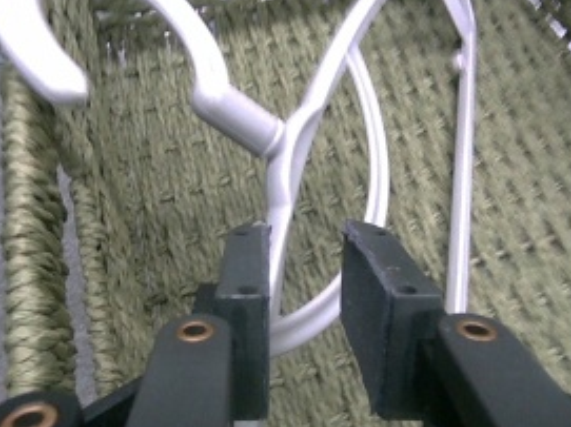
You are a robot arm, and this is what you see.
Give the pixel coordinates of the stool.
There isn't a stool in this view.
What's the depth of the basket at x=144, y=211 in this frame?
0.208 m
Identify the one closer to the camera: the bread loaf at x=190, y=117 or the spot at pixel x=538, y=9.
No bread loaf in view, so I can't say.
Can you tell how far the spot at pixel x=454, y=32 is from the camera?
0.263 m
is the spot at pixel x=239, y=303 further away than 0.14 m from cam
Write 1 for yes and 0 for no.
0
